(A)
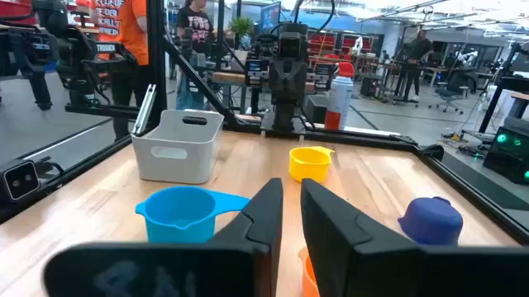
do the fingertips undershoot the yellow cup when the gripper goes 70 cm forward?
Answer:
no
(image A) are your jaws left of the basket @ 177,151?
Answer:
no
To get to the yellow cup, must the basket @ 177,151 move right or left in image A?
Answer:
right
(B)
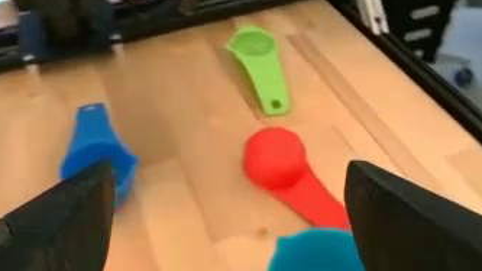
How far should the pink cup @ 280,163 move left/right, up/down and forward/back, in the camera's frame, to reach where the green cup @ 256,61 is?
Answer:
left 0.4 cm, up 10.0 cm and forward 11.0 cm
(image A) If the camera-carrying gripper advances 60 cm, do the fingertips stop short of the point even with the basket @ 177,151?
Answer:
no
